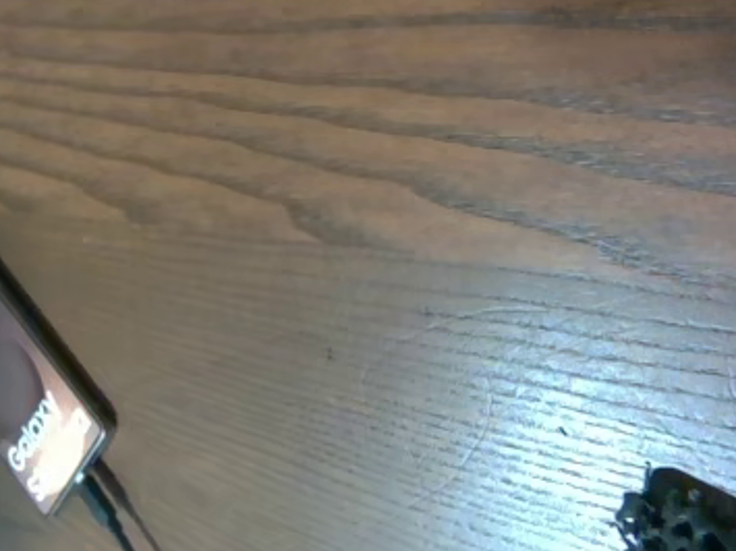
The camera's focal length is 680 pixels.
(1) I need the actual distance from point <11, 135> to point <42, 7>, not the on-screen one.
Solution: 6.0 cm.
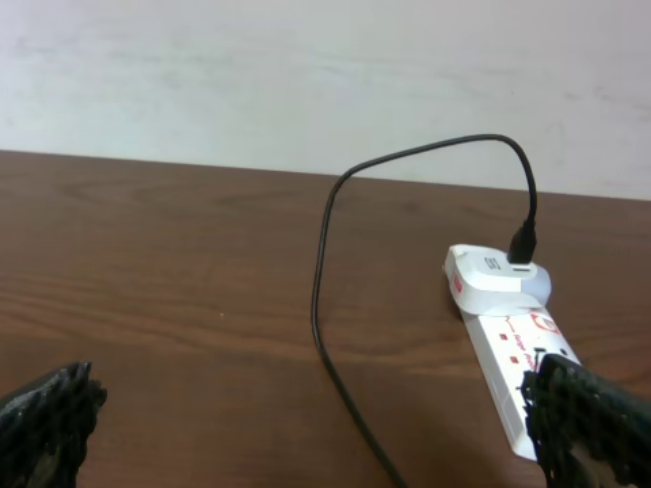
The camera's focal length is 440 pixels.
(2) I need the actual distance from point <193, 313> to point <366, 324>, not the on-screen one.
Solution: 14.1 cm.
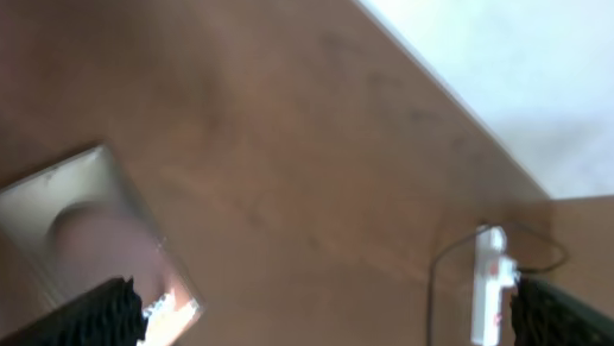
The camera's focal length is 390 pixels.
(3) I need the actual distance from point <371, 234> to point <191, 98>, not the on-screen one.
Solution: 28.3 cm.
